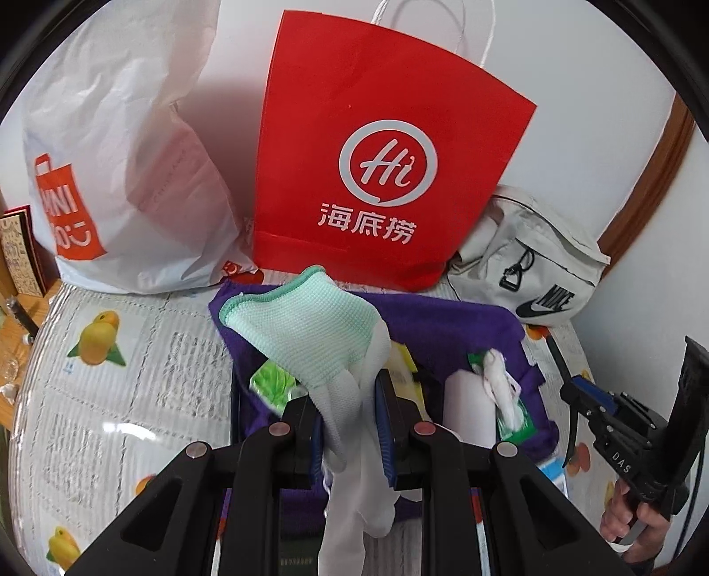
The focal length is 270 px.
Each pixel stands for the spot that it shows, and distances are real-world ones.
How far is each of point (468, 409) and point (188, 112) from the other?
451mm

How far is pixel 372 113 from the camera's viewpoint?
0.172 m

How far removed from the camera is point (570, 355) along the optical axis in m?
0.390

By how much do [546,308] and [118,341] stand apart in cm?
55.5

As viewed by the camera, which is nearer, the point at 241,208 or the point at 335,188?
the point at 335,188

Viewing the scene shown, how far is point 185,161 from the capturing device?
0.531 feet

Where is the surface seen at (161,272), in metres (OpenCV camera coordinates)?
(-0.176, -0.033, 0.209)

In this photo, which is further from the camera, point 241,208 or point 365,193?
point 241,208

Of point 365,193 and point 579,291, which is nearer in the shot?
point 365,193

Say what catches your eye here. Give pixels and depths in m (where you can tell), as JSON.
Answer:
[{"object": "white Miniso bag", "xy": [115, 155]}, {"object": "red Hi paper bag", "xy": [377, 168], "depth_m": 0.211}, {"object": "mint-green cuff", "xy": [306, 328], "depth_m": 0.125}]

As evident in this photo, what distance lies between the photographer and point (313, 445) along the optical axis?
7.5 cm

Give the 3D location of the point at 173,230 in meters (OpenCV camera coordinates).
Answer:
(-0.145, -0.063, 0.183)

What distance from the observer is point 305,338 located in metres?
0.120

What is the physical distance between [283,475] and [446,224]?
26.3 cm

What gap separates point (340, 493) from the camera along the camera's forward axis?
97 mm

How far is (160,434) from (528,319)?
0.490 m

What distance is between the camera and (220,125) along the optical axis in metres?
0.244

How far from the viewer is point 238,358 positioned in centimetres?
19.9
